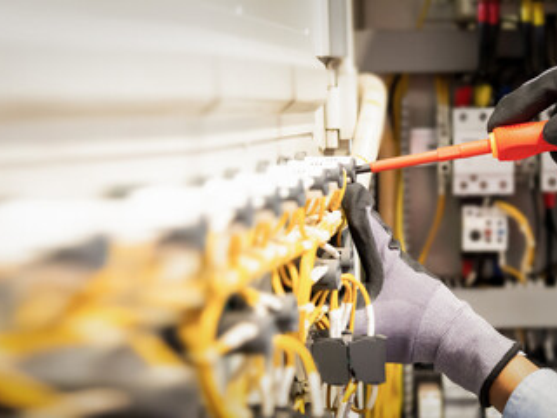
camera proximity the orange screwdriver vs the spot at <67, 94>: The spot at <67, 94>.
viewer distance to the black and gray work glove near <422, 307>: 75cm.
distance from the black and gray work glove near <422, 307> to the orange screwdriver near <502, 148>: 15cm.
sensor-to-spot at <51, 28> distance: 33cm.
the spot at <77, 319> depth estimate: 32cm.
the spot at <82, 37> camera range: 34cm.
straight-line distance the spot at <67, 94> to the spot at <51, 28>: 2cm.
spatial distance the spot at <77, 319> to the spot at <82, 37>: 10cm.
